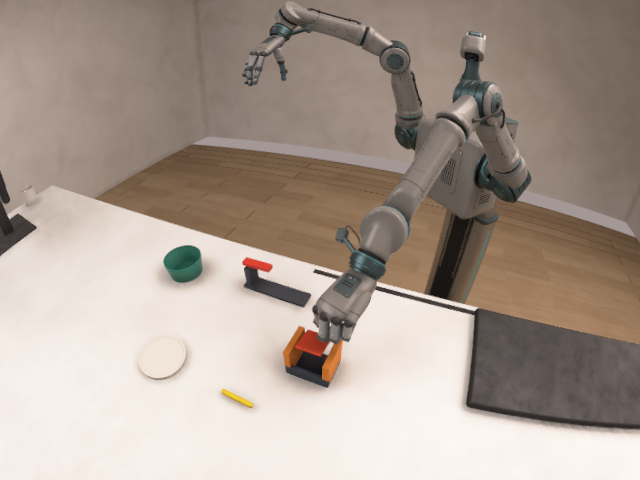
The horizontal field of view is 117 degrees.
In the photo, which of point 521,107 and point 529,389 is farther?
point 521,107

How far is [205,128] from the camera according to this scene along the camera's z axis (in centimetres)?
429.6

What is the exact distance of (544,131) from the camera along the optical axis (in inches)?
101.99

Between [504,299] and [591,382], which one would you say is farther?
[504,299]

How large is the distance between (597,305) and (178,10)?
17.442ft

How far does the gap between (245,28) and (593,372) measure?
4313 mm

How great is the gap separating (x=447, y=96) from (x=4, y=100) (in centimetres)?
430.9

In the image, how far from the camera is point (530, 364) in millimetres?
536

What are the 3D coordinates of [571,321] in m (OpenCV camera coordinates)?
(1.608, 0.521, 1.515)

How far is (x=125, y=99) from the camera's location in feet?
9.40

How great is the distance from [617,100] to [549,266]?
2130mm

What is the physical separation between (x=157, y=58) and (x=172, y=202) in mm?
2006

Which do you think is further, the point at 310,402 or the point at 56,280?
the point at 56,280

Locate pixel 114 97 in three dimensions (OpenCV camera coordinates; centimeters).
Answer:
(-227.4, -157.7, 271.7)

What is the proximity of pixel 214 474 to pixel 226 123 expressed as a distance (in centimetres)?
441.7

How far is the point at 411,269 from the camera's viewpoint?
6.461 ft

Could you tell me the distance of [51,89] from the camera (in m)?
1.98

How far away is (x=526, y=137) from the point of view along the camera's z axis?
8.924ft

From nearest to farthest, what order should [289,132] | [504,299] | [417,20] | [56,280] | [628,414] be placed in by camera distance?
[628,414]
[56,280]
[504,299]
[417,20]
[289,132]

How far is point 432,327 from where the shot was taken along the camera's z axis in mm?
669

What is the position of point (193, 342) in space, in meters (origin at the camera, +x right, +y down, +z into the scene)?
(-0.279, 0.226, 0.630)

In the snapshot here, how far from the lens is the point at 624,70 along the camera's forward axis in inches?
70.05

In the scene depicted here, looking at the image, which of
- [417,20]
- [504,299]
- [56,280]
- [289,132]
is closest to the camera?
[56,280]
